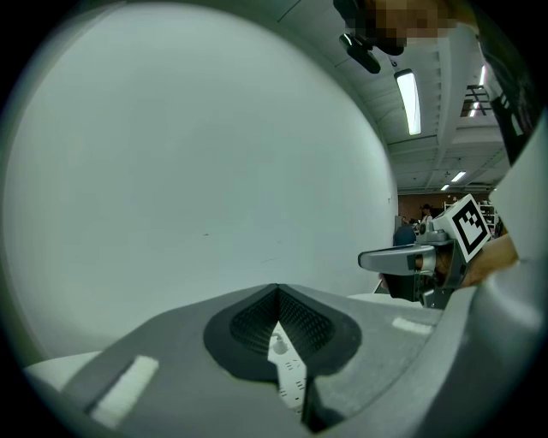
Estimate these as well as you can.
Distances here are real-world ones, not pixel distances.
Distance of the spot at 169,257 relative to the spot at 247,159? Answer in a sentence.
My estimate is 28.2 centimetres.
Give the depth of the spot at 197,257 relative to the camera. Tell me briefly.
24.1 centimetres or so.
How much farther into the scene does the spot at 316,257 lie than the spot at 169,257? Tell me briefly.
Close to 27.2 centimetres.
How far from the camera would you say the spot at 275,263 is? Tell me briefly.
36.1 centimetres, roughly.
Kindly provide the distance between the spot at 270,117 and the spot at 197,257. Tell me briefly.
Around 43.4 centimetres.
Are the camera and the spot at 270,117 more than 70 centimetres apart? Answer yes or no.
No.
distance from camera to the spot at 247,159? Answer in a sentence.
I'd estimate 30.2 centimetres.
